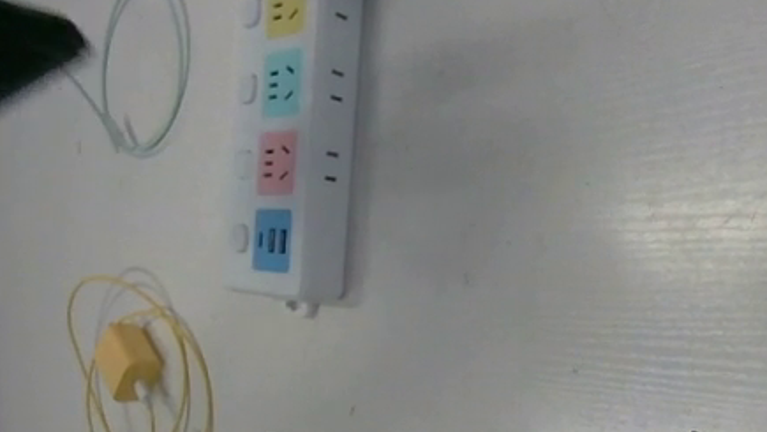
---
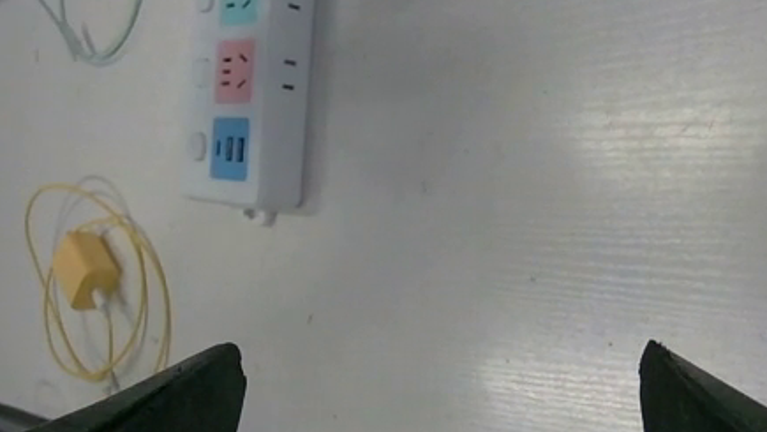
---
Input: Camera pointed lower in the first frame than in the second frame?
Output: no
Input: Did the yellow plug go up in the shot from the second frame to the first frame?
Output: no
